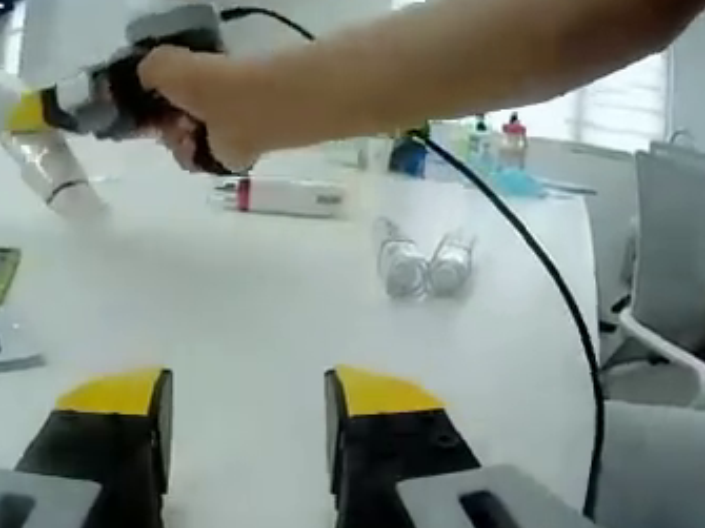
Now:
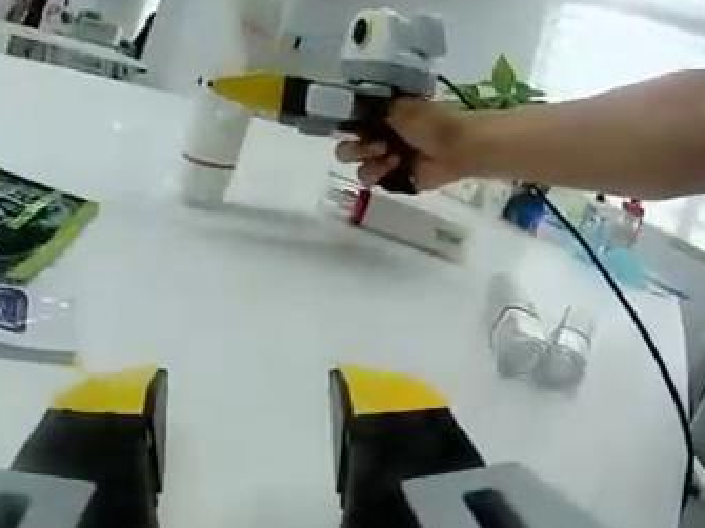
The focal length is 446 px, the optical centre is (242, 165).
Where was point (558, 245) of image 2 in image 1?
[444, 180]
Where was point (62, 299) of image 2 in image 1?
[19, 323]
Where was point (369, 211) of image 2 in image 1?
[252, 196]
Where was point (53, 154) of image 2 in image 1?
out of view
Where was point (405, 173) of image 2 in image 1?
moved
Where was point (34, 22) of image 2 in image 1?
out of view
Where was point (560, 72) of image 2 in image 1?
hidden
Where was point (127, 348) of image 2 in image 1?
[79, 343]
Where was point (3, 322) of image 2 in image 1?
out of view
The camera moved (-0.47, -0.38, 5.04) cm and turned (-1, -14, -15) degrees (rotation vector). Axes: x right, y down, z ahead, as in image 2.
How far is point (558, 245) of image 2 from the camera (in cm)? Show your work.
Same point in image 1: (444, 180)
Lens distortion: too large to triangulate
Depth ~ 79.4 cm
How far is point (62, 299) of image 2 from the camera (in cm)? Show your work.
Same point in image 1: (19, 323)
Lens distortion: too large to triangulate
Depth ~ 15.8 cm
